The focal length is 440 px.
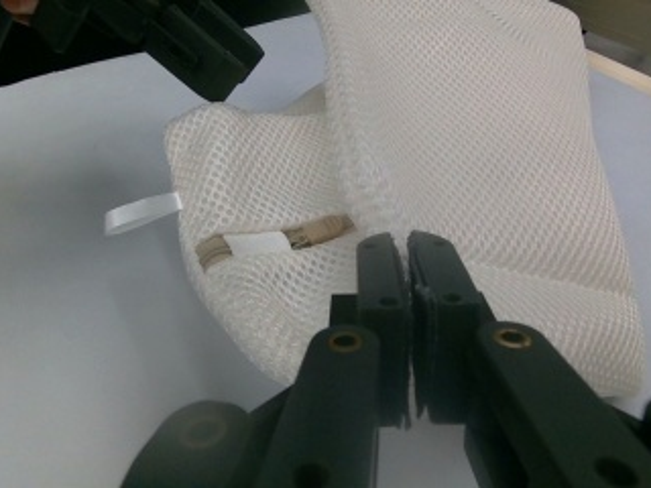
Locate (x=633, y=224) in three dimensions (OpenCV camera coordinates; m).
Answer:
(0.184, -0.012, 0.248)

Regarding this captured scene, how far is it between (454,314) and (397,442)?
0.125 m

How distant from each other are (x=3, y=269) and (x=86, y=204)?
5.8 centimetres

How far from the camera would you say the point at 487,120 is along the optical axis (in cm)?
21.3

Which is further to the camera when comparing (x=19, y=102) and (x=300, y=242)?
(x=19, y=102)

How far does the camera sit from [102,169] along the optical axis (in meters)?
0.317

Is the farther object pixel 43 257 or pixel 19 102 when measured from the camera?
pixel 19 102

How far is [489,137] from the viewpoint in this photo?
208 mm

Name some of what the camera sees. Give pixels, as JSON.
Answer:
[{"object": "white tag", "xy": [139, 214]}, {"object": "tan zipper strip", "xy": [324, 230]}, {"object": "mesh", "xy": [481, 131]}]

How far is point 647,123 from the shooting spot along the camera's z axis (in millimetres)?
313

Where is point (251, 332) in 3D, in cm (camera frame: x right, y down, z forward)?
(-2.2, 2.7, 13.5)

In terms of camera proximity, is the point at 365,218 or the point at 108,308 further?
the point at 108,308

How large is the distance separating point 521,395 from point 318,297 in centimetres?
8.9

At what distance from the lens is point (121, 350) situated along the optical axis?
21.9 centimetres

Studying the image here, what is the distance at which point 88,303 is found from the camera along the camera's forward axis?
239 mm

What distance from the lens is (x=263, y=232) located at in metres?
0.158

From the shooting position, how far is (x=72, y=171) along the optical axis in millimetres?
317

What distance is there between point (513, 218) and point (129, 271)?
201 millimetres
